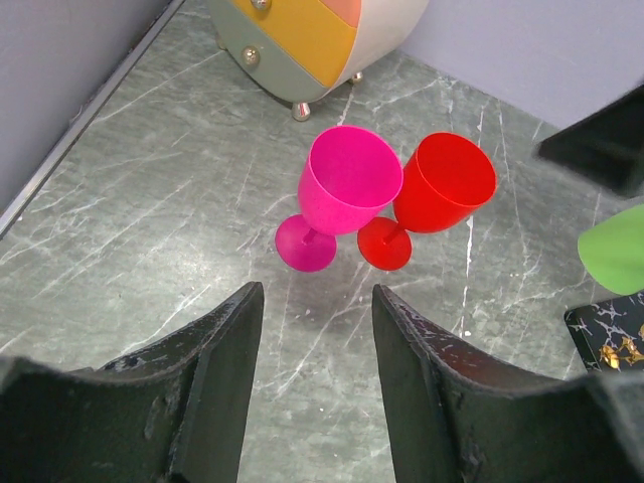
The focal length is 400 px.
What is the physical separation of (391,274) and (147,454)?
17.52 inches

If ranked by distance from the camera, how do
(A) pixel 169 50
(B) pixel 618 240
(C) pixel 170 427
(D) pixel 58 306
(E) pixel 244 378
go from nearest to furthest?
(C) pixel 170 427, (E) pixel 244 378, (D) pixel 58 306, (B) pixel 618 240, (A) pixel 169 50

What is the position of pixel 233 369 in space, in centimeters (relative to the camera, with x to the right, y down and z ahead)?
(-2.4, 3.5, 10.9)

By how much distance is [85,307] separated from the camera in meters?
0.38

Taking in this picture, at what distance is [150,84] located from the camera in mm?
500

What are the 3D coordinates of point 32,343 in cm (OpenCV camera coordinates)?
(-26.1, 9.0, 35.3)

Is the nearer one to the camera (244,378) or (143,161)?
(244,378)

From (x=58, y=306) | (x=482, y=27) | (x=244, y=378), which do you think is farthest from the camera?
(x=482, y=27)

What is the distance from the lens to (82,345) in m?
0.36

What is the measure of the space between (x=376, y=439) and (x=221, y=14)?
1.728ft

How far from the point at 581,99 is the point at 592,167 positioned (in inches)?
20.56

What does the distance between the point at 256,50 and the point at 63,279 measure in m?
0.34

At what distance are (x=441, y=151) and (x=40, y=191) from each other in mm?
416

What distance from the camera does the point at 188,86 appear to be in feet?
1.69

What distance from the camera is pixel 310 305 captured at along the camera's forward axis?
0.44 meters

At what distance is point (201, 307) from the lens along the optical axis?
0.41m

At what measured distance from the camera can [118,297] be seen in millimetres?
389

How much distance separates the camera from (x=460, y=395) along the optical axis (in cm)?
6.3

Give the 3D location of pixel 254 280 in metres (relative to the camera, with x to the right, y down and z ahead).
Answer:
(-0.074, 0.040, 0.436)

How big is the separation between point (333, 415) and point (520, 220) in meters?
0.41

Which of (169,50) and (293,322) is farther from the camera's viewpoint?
(169,50)

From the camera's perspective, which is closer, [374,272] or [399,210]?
[399,210]

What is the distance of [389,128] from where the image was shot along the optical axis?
1.942 ft
